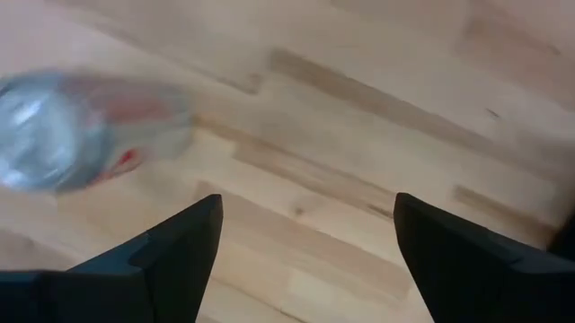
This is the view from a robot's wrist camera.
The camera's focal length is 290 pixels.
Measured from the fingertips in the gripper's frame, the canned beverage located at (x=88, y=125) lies 4 inches left, 1 inch up and 2 inches forward.
